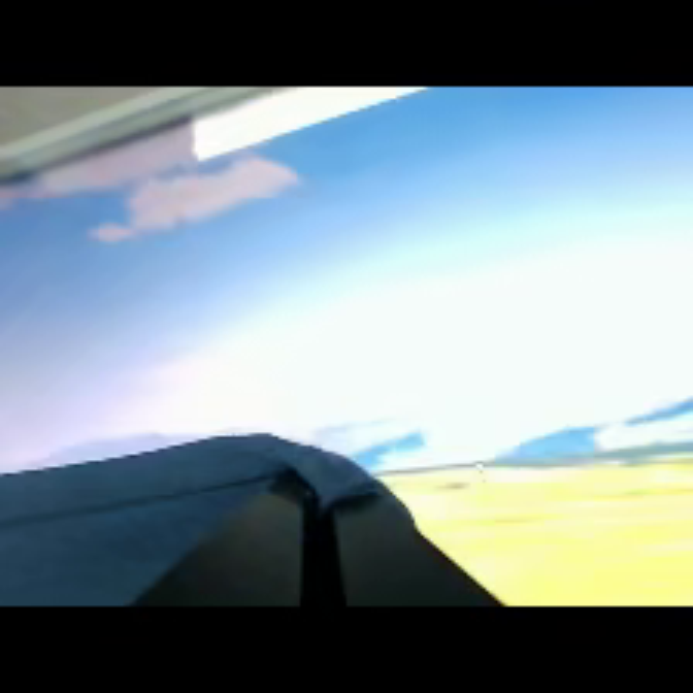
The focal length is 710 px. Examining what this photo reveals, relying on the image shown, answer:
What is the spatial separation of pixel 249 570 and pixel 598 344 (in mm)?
498

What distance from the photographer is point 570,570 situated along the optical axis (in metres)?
0.51

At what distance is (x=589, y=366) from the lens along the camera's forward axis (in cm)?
54.2

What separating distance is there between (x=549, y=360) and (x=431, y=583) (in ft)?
1.59

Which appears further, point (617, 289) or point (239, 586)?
point (617, 289)

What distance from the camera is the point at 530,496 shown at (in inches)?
21.19

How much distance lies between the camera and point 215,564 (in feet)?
0.36

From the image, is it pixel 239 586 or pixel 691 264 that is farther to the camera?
pixel 691 264

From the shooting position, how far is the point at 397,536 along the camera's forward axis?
12.2 cm

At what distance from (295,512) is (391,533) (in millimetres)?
20

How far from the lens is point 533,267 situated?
576 mm

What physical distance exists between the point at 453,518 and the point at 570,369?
146mm

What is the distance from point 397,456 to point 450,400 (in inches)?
2.45

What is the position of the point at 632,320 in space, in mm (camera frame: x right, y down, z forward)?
(251, -49, 538)

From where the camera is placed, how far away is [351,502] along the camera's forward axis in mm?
137

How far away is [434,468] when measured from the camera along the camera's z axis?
1.860 feet

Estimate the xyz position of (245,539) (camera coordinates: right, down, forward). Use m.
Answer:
(-0.009, 0.026, 0.120)

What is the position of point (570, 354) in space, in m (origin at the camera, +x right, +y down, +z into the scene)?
(0.209, -0.024, 0.549)

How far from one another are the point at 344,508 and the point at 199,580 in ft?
0.12

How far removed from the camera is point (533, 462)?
21.33 inches

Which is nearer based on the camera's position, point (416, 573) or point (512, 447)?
point (416, 573)
